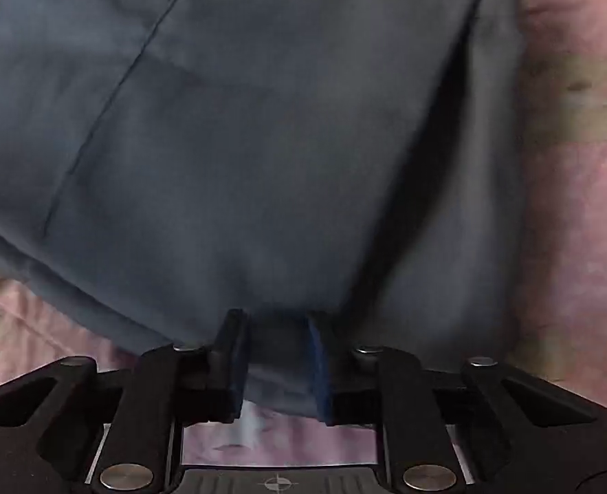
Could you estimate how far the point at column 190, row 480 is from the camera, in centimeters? It's about 5.9 cm away.
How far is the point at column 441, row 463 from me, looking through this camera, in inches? It's 2.5 in away.
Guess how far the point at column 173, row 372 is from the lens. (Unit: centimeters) Around 8.7 cm.
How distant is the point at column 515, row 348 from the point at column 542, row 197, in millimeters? Roughly 68 mm in a straight line.
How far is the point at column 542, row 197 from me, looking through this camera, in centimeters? Depth: 20.3 cm.
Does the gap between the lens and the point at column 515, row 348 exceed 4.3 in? Yes
